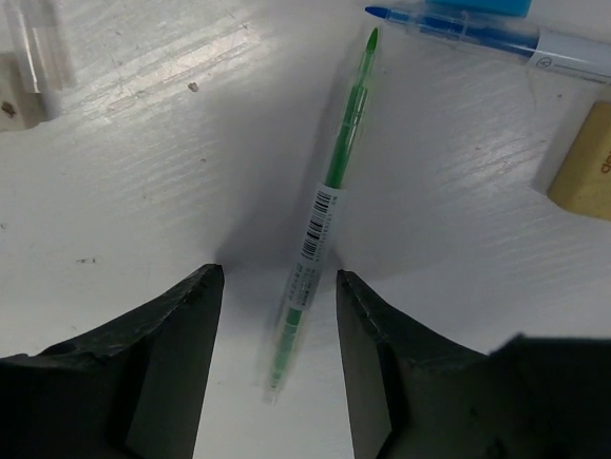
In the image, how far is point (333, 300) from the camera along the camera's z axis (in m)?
0.16

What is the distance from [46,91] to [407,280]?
135 mm

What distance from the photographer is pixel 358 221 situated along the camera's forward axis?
0.14 meters

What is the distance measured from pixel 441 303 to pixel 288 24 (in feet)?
0.36

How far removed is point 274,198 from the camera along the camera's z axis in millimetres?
139

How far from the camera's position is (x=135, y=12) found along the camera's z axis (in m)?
0.11

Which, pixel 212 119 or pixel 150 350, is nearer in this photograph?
pixel 150 350

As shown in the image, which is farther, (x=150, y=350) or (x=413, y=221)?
(x=413, y=221)

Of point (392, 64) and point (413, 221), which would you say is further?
point (413, 221)

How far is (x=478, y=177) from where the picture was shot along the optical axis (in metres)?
0.14

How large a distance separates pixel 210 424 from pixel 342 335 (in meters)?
0.10

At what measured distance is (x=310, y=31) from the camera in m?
0.12

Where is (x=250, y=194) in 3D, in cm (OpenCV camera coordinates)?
(-1.8, -1.2, 13.8)

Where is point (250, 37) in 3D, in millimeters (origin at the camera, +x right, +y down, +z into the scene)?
(-16, -54, 117)

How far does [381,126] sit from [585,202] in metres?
0.07

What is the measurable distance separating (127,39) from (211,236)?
2.62 inches

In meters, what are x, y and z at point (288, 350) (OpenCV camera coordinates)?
(-0.007, 0.049, 0.167)

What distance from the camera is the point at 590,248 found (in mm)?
147

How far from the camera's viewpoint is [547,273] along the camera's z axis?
0.15 metres

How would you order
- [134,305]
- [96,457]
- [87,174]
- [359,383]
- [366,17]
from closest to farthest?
[96,457] → [359,383] → [366,17] → [87,174] → [134,305]

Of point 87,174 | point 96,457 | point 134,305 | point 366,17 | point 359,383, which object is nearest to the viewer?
point 96,457

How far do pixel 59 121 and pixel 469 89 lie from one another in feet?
0.41

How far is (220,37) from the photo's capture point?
4.60 inches
